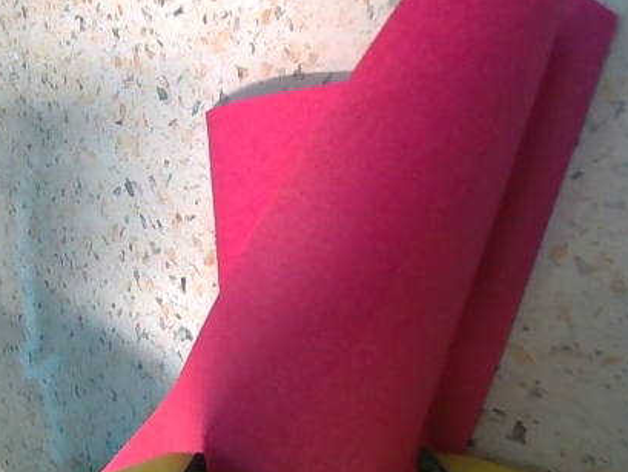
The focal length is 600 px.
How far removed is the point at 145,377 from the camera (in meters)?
0.15

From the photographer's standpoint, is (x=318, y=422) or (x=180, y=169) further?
(x=180, y=169)

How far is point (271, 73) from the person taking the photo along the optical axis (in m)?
0.11

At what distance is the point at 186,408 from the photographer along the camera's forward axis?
0.313 ft

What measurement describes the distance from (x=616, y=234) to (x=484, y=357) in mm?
24

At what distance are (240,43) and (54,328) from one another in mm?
121

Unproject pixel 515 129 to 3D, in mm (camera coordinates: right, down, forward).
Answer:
(24, -12, 71)

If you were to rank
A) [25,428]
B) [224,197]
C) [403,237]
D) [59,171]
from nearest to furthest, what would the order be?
[403,237] → [224,197] → [59,171] → [25,428]

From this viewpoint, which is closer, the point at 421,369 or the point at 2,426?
the point at 421,369

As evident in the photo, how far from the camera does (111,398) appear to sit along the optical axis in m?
0.17

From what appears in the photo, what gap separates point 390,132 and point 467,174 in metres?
0.01

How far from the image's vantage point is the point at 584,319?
0.249ft

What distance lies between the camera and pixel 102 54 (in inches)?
5.85

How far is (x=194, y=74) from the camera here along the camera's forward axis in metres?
0.12

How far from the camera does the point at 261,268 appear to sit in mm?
81

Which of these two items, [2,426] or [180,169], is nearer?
[180,169]

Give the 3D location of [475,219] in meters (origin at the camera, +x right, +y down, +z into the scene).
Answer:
(0.020, -0.002, 0.074)

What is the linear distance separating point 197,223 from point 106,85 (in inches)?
1.86

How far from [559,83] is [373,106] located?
0.074 ft

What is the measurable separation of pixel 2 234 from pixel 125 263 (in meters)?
0.08

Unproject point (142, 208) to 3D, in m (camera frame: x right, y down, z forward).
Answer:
(-0.041, -0.007, 0.144)

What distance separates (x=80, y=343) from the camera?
177mm

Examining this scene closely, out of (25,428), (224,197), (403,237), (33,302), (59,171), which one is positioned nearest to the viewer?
(403,237)
